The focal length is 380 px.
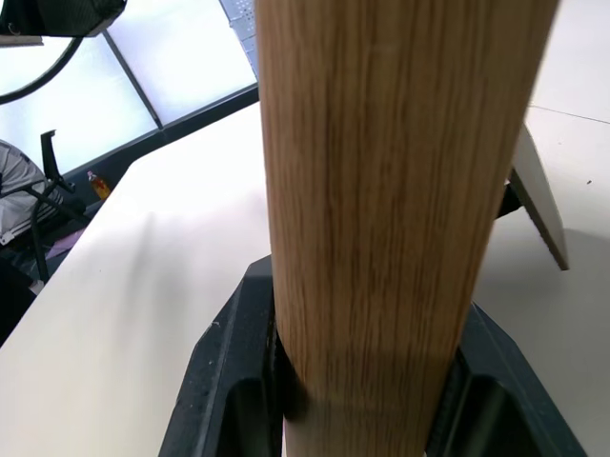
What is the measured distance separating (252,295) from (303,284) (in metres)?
0.018

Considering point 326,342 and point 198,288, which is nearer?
point 326,342

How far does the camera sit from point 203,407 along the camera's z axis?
0.177ft

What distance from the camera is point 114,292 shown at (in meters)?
0.310

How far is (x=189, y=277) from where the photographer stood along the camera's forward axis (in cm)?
27.8

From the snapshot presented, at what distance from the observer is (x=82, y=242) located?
1.501ft

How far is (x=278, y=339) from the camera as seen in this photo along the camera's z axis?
6.4 cm

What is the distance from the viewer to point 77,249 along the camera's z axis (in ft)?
1.448

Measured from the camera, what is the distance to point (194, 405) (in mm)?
55

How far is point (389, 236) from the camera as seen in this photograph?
51mm

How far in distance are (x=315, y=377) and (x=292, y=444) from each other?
0.81 inches

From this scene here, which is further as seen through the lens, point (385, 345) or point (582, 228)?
point (582, 228)

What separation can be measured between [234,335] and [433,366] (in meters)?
0.032

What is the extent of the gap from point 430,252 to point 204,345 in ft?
0.126

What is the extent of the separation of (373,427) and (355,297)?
2.7 cm

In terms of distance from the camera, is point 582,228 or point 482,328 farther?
point 582,228

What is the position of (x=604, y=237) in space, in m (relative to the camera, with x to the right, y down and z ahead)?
(0.121, 0.004, 0.147)

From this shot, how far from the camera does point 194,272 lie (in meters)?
0.281

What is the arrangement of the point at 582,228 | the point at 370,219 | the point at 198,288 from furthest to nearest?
the point at 198,288 > the point at 582,228 > the point at 370,219

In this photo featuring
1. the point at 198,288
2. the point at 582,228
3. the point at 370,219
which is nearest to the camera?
the point at 370,219

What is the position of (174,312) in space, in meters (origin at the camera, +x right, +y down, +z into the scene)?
(-0.083, 0.056, 0.249)

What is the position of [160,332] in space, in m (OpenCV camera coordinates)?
(-0.088, 0.066, 0.237)
